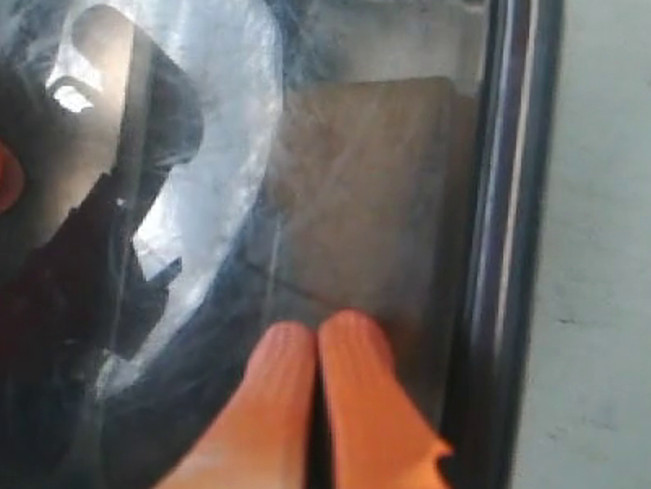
Input: Where along the depth axis is the surface at (560, 392), counting from the camera? No need to be exact.
Output: The distance between the lens and the surface at (560, 392) is 17 cm.
Input: Where along the depth axis is the surface at (435, 450), counting from the camera? No need to be exact.
Output: The distance between the lens and the surface at (435, 450) is 9 cm.
Input: Where along the depth axis is the surface at (637, 281), counting from the camera? No need to be exact.
Output: The distance between the lens and the surface at (637, 281) is 17 cm.
Input: Where along the depth axis is the surface at (543, 449), counting from the camera? No need to be exact.
Output: The distance between the lens and the surface at (543, 449) is 18 cm.
Input: Where along the depth axis is the surface at (572, 289), counting from the camera? No need to be exact.
Output: The distance between the lens and the surface at (572, 289) is 17 cm.
Input: Where along the depth axis is the surface at (635, 56), counting from the camera? No need to be exact.
Output: The distance between the lens and the surface at (635, 56) is 16 cm.
Input: Along the viewing direction, how far away is the surface at (554, 249)? No need to be exact.
Output: The scene depth at the surface at (554, 249) is 17 cm.
